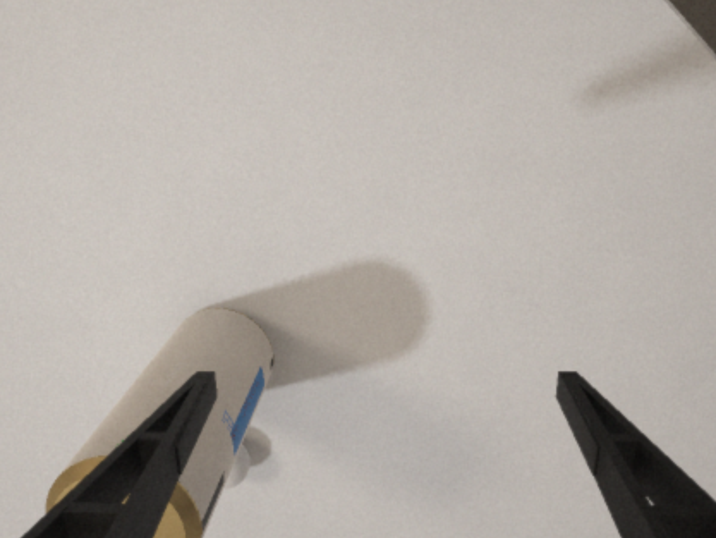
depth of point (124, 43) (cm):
30
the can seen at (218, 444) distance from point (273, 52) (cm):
17
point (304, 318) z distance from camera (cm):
33
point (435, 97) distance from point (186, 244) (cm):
14
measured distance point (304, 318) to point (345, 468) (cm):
9
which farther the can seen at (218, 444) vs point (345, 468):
point (345, 468)
